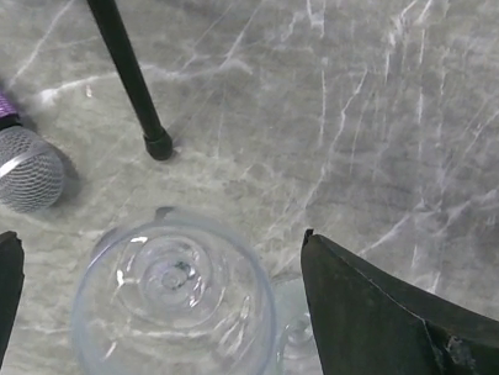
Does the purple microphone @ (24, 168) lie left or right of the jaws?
left
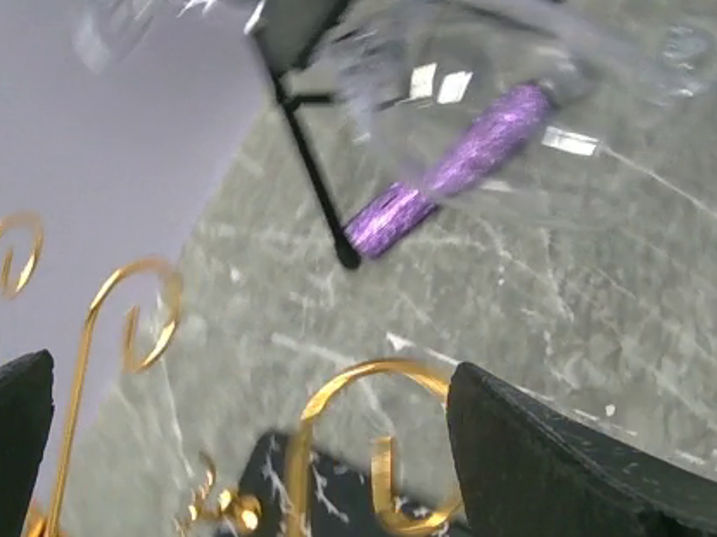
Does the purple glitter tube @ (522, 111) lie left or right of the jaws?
right
